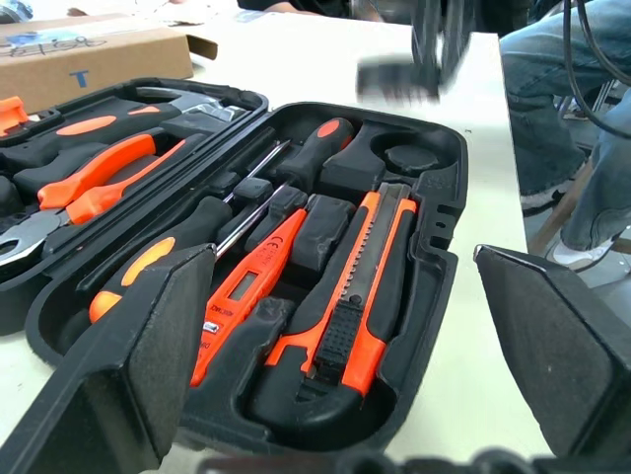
[request] Are the camera and pixel (49, 230) separated by more than 14 cm? (yes/no)
[reply] Yes
[request] distance camera pixel (181, 315)
[reply] The distance between the camera and pixel (181, 315) comes out to 7.8 cm.
[request] What is the depth value of pixel (256, 271)?
[reply] The camera sees pixel (256, 271) at a depth of 16.9 cm.
